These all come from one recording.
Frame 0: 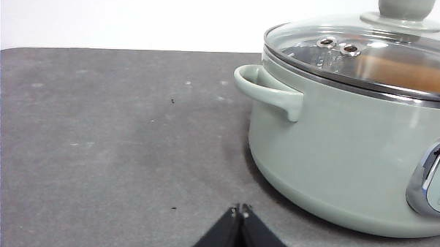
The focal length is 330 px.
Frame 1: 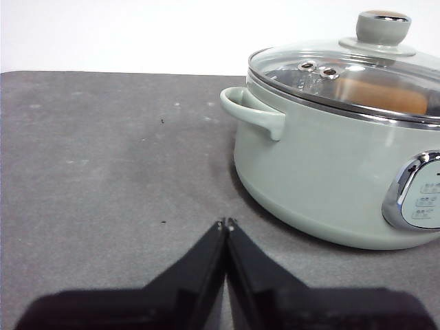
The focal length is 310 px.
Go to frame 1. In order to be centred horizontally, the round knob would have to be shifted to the left.
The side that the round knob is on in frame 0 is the right.
